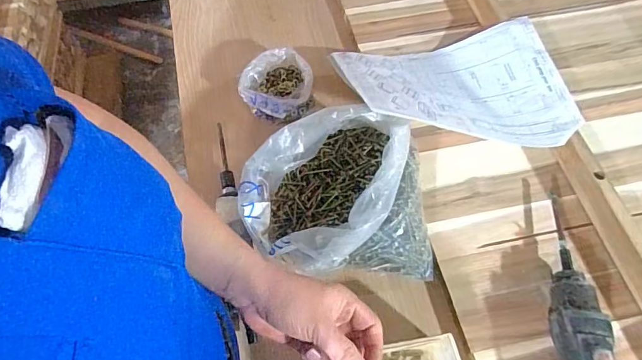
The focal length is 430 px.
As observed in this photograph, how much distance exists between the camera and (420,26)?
0.702 meters

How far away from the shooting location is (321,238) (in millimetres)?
470

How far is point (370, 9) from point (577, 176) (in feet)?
1.279

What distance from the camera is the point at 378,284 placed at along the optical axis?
54.2 centimetres

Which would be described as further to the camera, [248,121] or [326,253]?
[248,121]

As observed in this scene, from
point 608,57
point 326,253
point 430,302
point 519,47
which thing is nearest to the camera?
point 326,253

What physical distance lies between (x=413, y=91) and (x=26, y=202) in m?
0.470

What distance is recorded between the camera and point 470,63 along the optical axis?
2.107 ft

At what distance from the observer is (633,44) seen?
69.8 centimetres

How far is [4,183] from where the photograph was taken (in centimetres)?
18.0

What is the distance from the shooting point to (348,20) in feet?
2.298

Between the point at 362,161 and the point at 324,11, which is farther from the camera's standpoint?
the point at 324,11

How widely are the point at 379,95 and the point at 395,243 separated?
175 mm

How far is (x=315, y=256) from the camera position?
0.465m

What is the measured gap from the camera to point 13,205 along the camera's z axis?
0.178m

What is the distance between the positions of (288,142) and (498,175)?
0.283m

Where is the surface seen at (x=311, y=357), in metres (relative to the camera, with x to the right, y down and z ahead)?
(-0.009, 0.149, 0.378)

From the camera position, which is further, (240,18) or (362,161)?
(240,18)

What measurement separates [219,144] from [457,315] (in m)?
0.364

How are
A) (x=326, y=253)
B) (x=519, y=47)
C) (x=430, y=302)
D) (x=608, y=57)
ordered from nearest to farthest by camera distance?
(x=326, y=253), (x=430, y=302), (x=519, y=47), (x=608, y=57)

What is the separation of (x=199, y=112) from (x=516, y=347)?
49.5 cm

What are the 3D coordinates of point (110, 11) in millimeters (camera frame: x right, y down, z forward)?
(-824, -660, 1597)

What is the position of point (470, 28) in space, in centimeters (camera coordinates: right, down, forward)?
(23.5, -24.2, 69.6)
